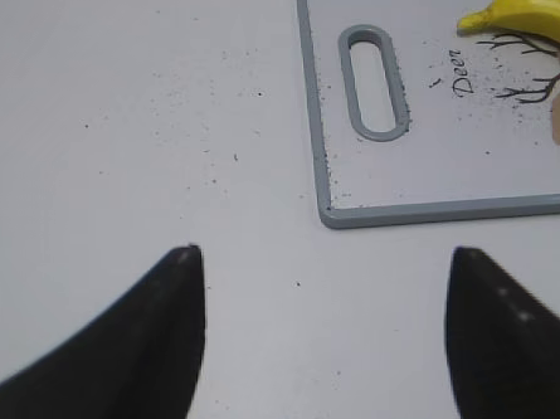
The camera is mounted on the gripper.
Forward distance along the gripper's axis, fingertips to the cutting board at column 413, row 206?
Approx. 0.237 m.
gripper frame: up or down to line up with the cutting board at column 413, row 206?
Down.
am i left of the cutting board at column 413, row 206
Yes.
